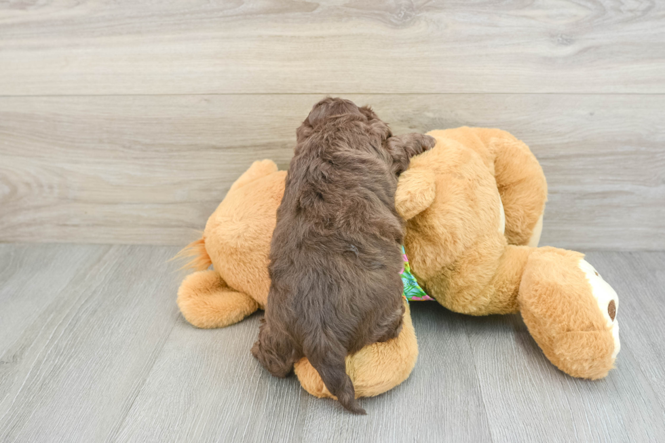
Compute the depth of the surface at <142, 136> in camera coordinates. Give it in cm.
Depth: 76.2 cm.
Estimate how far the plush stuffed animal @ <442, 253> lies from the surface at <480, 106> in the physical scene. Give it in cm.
Best guess: 22.1 cm.
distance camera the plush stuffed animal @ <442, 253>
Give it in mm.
I'd estimate 578 mm.
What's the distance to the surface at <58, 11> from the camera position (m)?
I'd say 0.709 m.
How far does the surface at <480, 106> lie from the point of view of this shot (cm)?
70.8 cm, roughly.
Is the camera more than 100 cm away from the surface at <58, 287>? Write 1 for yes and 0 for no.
0
